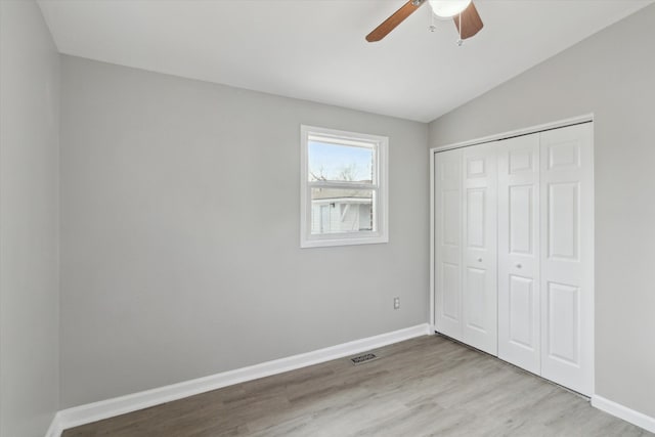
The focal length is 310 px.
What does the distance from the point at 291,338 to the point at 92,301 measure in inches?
60.5

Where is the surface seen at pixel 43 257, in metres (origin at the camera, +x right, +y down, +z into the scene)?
(-1.61, 0.22, 1.76)

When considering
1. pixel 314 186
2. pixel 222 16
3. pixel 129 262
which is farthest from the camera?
pixel 314 186

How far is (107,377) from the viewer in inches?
84.0

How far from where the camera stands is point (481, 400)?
2322mm

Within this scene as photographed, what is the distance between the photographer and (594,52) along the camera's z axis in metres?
2.29

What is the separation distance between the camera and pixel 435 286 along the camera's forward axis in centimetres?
363

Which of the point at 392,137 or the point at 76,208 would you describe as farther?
the point at 392,137

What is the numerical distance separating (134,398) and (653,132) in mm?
3929

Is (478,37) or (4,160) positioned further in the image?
(478,37)

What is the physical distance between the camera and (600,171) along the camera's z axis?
7.37ft

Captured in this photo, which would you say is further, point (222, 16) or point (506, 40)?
point (506, 40)

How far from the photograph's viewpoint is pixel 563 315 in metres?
2.49

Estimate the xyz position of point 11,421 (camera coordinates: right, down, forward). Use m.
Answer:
(-1.38, 0.89, 1.36)

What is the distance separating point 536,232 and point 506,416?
146 cm

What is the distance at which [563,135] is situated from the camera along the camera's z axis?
2.49 m

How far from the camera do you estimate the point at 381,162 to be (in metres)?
3.34

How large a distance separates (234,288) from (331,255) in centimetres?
95

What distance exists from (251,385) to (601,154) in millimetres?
3190

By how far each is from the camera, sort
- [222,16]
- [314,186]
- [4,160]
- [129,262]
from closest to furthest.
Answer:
1. [4,160]
2. [222,16]
3. [129,262]
4. [314,186]

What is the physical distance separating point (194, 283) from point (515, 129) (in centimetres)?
303

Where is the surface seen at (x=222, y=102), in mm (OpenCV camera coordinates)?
(-846, -933, 2502)

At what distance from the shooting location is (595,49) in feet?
7.48
